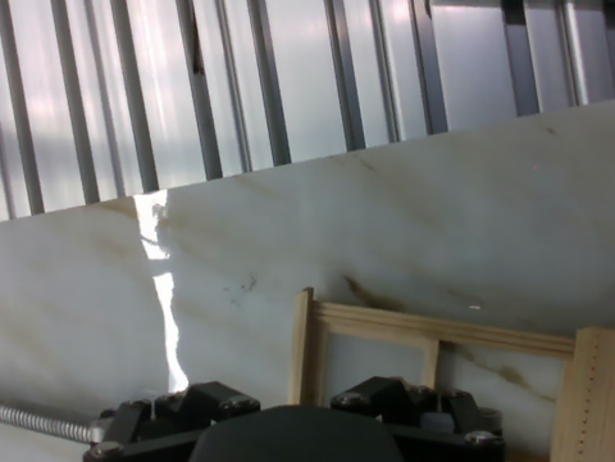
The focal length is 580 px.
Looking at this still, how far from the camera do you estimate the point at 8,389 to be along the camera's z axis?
1.205 feet

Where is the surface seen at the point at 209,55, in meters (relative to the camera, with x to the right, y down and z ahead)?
(-0.052, -0.093, 0.308)

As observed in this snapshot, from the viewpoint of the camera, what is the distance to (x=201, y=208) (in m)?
0.315

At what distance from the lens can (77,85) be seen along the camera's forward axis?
1.098ft

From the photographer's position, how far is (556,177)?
25.9cm

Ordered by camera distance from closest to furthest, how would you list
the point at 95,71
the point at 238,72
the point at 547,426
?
the point at 547,426, the point at 238,72, the point at 95,71

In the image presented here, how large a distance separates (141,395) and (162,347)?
0.033 m

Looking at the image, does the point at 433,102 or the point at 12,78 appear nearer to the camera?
the point at 433,102

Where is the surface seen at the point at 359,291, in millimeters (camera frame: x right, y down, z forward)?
(26, 31, 292)

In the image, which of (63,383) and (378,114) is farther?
(63,383)

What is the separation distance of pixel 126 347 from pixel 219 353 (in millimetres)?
60

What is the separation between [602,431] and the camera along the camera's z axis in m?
0.242

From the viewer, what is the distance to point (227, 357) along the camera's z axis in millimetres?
318

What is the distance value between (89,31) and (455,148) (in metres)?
0.216

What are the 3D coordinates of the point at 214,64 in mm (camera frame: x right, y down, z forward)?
(-50, -88, 308)

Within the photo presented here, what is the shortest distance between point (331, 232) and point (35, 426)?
0.688ft

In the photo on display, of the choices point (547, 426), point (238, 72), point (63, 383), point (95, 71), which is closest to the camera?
point (547, 426)

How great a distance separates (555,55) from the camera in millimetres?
257

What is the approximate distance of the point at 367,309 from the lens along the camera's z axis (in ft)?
0.906

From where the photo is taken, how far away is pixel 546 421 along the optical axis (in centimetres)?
26.9

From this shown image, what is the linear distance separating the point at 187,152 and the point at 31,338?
6.16 inches

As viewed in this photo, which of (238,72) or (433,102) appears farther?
(238,72)

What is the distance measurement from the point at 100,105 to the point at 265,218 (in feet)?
0.392
